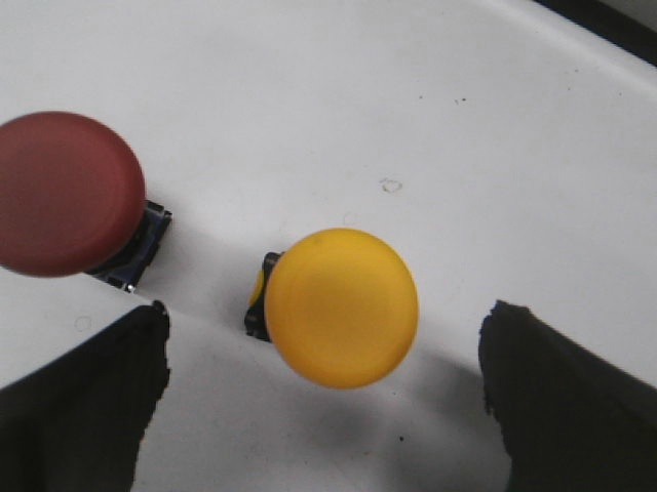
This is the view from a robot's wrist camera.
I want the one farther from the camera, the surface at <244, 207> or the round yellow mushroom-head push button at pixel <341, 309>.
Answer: surface at <244, 207>
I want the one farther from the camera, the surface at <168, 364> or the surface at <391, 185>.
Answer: surface at <391, 185>
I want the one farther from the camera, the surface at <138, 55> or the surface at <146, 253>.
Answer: surface at <138, 55>
